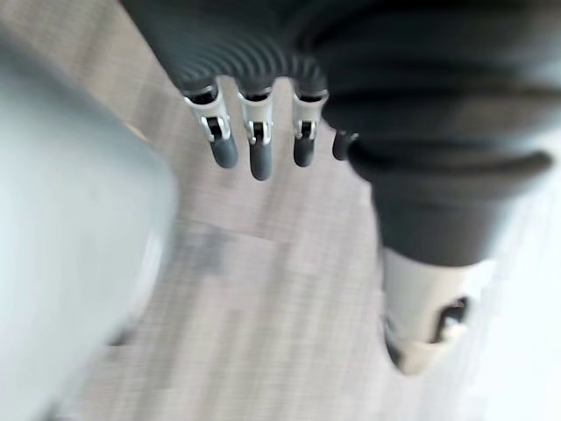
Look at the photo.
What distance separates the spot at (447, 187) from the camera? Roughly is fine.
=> 0.06 metres
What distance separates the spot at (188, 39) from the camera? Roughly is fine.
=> 0.07 metres
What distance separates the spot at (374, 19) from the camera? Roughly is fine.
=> 0.05 metres
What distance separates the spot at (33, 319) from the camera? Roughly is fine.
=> 0.16 metres
